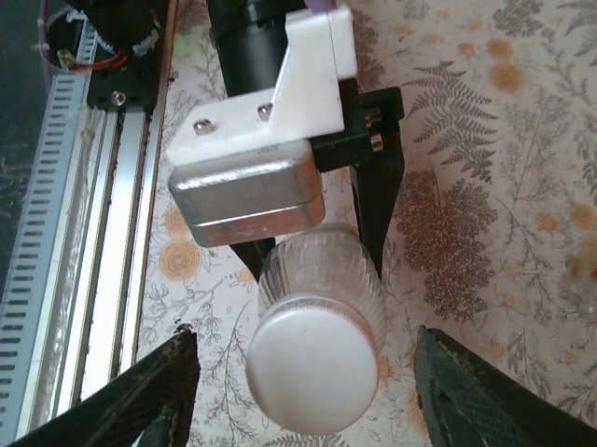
What's the spacing between the jaw tips and the white cap @ column 312, row 368? No need to be exact.
Distance is 1 cm.
